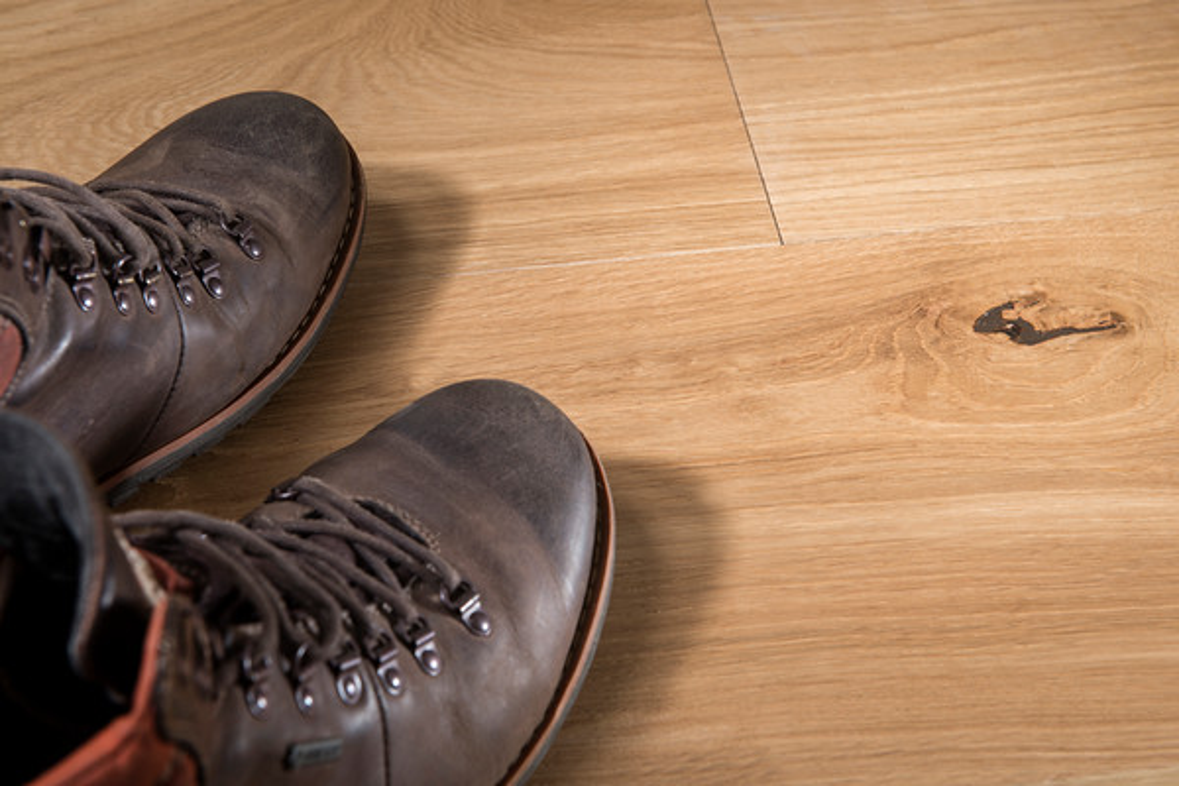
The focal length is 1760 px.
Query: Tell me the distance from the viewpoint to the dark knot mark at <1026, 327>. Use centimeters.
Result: about 61.2 cm
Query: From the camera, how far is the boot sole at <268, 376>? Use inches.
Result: about 22.8 in
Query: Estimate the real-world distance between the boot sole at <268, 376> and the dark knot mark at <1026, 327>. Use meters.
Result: about 0.260 m
